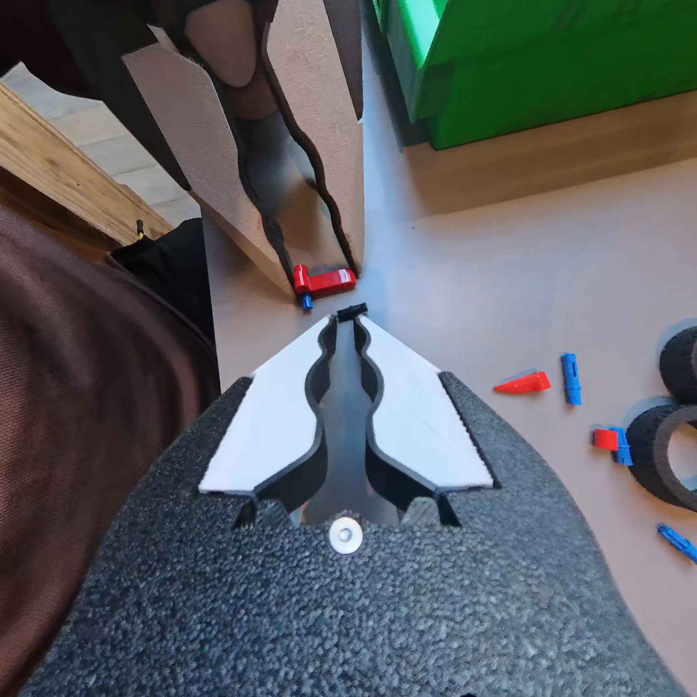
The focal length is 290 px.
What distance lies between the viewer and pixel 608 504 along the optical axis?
5.04 inches

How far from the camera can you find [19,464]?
0.413 ft

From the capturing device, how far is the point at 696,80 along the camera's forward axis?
0.155 m

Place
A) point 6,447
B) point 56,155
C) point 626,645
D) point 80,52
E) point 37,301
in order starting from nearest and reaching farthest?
point 626,645
point 80,52
point 6,447
point 37,301
point 56,155

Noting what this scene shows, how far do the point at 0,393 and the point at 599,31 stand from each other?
291 millimetres

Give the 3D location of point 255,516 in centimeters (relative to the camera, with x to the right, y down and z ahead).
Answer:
(-1.9, 3.5, 6.1)

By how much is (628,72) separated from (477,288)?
0.124 meters

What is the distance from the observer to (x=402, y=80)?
0.144 metres

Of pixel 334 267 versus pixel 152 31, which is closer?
pixel 152 31

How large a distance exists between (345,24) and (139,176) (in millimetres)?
1284

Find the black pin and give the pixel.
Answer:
(351,311)

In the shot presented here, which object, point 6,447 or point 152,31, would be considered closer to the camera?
point 152,31

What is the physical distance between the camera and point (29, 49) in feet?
0.581

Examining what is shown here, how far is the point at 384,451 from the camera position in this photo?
0.234 feet

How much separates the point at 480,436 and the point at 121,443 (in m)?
0.187

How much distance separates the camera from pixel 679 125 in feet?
0.525

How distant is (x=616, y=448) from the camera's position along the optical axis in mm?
127

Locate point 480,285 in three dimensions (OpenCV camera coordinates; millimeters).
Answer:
(69, -33, 153)
